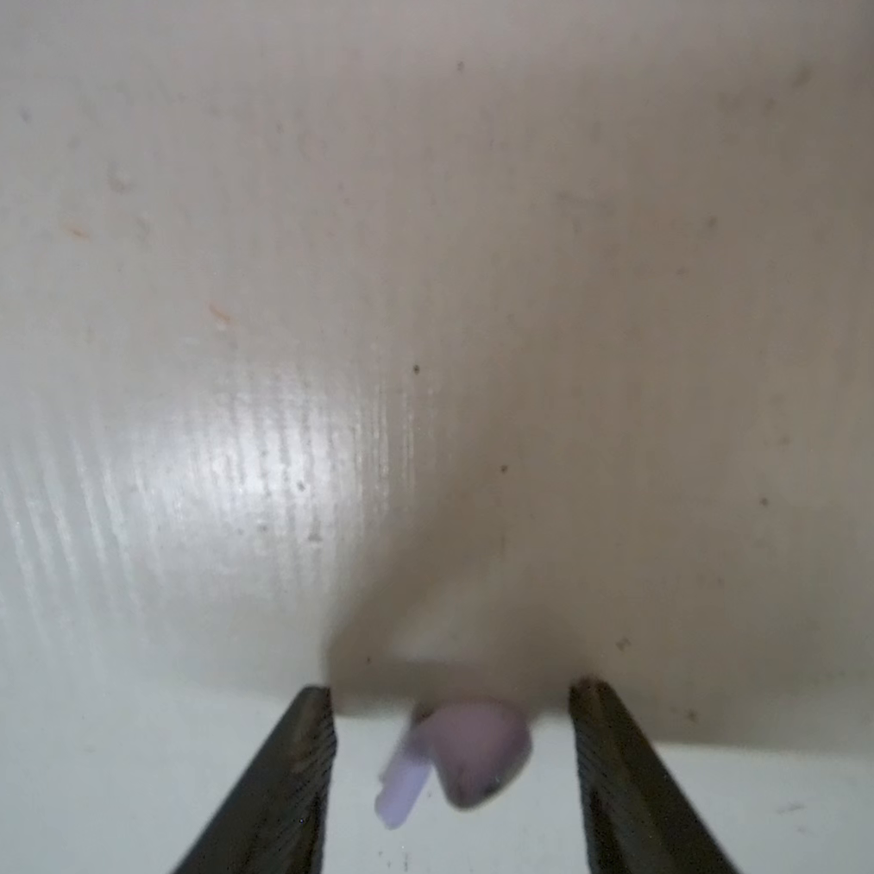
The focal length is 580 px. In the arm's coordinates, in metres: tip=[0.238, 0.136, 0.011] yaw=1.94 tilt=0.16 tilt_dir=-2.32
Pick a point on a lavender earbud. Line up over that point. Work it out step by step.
Lavender earbud: at (471, 738)
Where the gripper would land: (449, 720)
Error right in the image ≈ 0.004 m
Error up in the image ≈ -0.001 m
Image right, in the arm's axes = (cos(yaw), sin(yaw)) = (cos(1.94), sin(1.94)) = (-0.361, 0.933)
Image up, in the arm's axes = (-sin(yaw), cos(yaw)) = (-0.933, -0.361)
Move = error right × image right + error up × image up = 0.004 × (-0.361, 0.933) + (-0.001) × (-0.933, -0.361) = (-0.001, 0.004) m
Goal = tip + move = (0.238, 0.136) + (-0.001, 0.004) = (0.237, 0.140) m
Length of the move = √((-0.001)² + 0.004²) = 0.004 m
Already lined up (within 0.02 m)? 0.004 < 0.02, so yes
